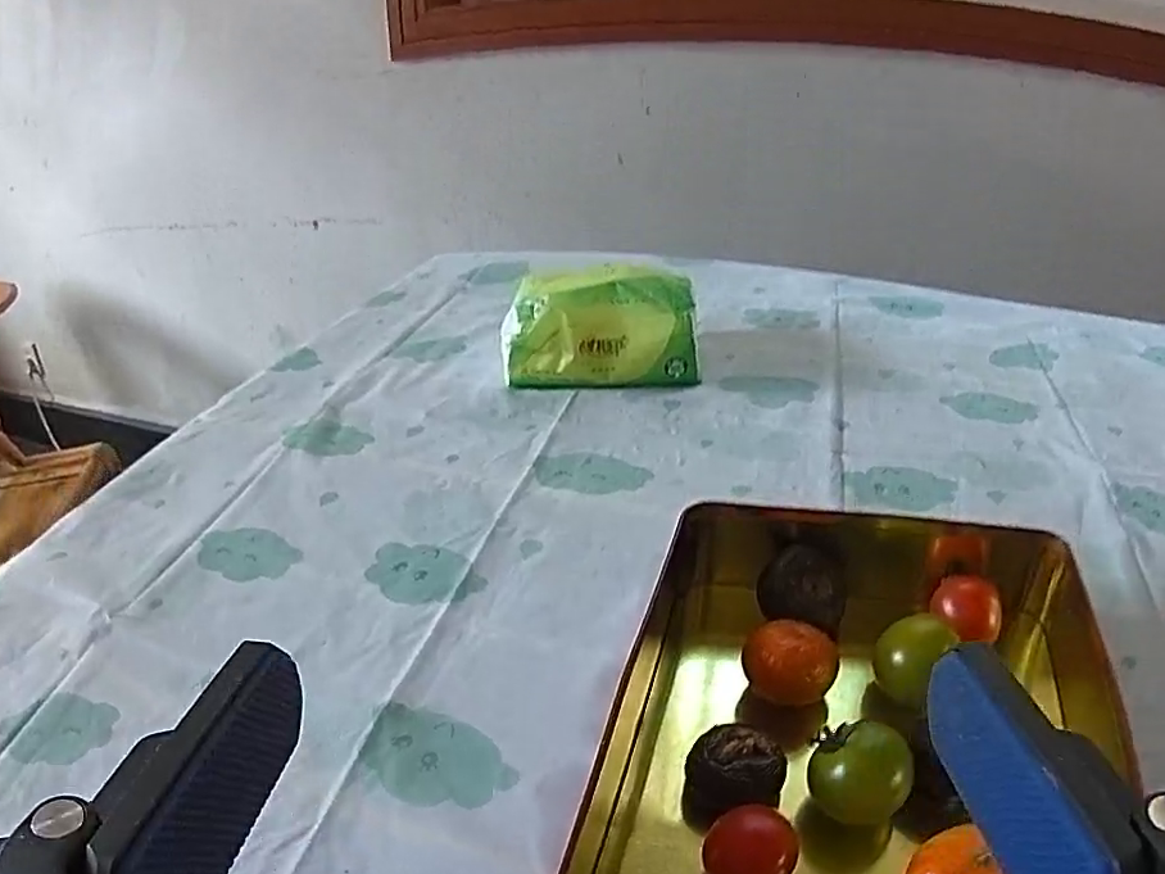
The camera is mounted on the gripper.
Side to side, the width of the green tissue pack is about 8.2 cm.
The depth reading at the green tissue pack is 53.4 cm.
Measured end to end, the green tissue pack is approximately 13.2 cm.
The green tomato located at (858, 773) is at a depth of 23.5 cm.
